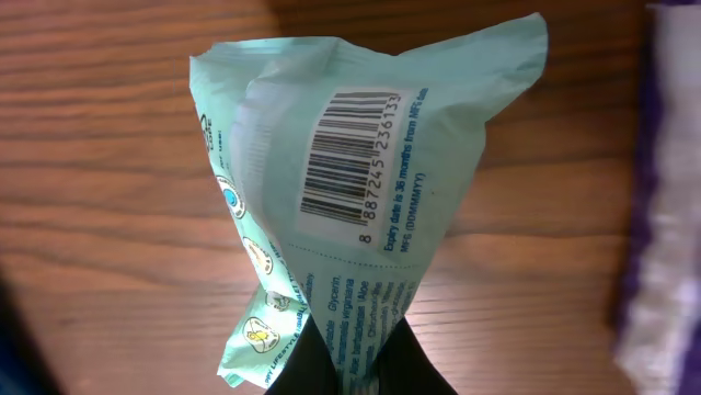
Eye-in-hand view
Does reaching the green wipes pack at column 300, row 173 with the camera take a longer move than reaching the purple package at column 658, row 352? no
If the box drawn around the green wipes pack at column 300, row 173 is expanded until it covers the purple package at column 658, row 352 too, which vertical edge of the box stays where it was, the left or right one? left
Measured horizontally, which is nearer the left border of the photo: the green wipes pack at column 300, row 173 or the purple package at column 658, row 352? the green wipes pack
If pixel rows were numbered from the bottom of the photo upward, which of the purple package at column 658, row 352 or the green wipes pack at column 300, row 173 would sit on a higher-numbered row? the green wipes pack
